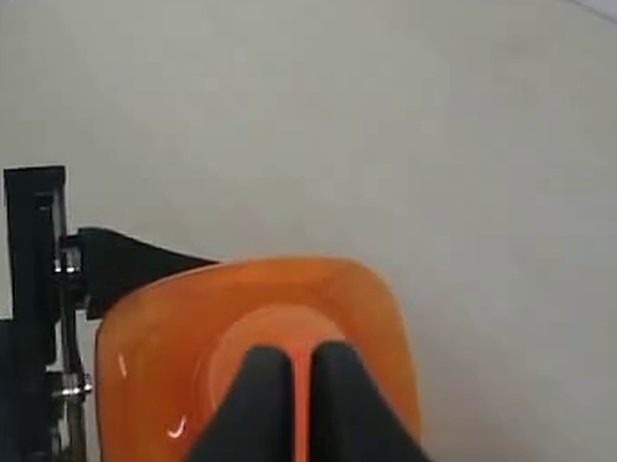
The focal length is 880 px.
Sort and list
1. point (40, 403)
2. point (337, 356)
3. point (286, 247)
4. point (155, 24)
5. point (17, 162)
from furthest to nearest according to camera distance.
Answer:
point (155, 24) > point (17, 162) > point (286, 247) > point (40, 403) > point (337, 356)

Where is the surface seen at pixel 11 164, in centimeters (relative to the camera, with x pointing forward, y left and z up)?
(65.1, 21.8, 4.9)

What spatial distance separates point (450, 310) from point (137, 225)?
8.51 inches

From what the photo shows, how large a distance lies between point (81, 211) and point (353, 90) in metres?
0.209

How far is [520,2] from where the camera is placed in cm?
67.0

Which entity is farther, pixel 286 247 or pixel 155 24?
pixel 155 24

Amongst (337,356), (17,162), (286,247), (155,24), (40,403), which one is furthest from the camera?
(155,24)

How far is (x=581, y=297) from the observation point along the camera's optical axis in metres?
0.483

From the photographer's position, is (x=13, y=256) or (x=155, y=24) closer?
(x=13, y=256)

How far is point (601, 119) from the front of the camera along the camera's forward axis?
1.867ft

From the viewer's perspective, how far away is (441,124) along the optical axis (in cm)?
59.4

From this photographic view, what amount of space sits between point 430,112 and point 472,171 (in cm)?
6.6

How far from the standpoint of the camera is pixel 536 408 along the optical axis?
17.52 inches

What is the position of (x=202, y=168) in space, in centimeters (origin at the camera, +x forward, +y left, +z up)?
(61.0, 7.3, 4.4)

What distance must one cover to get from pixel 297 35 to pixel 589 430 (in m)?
0.390

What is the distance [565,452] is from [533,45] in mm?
315

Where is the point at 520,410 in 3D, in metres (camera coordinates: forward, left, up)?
(0.446, -0.104, -0.088)

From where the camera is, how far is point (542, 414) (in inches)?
17.44

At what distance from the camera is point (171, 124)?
0.648m

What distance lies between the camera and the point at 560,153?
1.823ft

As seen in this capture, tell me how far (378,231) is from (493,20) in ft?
0.724

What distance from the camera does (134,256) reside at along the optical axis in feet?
1.061

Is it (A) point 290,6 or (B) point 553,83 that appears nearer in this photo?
(B) point 553,83
